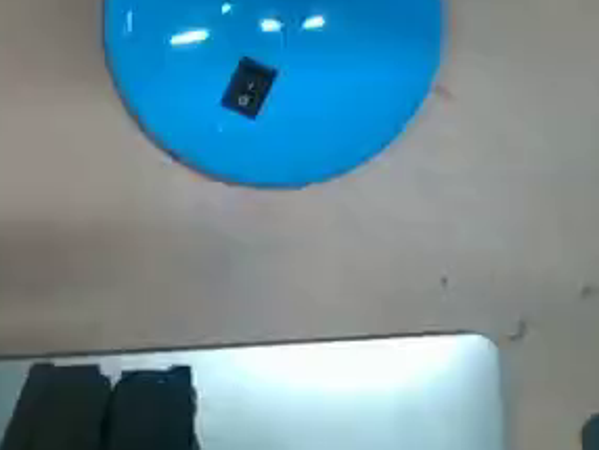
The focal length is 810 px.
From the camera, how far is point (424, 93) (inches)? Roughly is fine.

In camera coordinates, point (424, 93) has a depth of 13 inches.

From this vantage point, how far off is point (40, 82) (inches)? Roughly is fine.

Seen from the camera, point (40, 82) lies at a depth of 13 inches.

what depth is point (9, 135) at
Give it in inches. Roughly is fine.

The distance between the camera and point (9, 135) comes out to 12 inches.

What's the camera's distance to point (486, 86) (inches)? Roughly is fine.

The depth of point (486, 86) is 14 inches.

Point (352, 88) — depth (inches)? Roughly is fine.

The camera is separated from point (352, 88) by 13 inches.

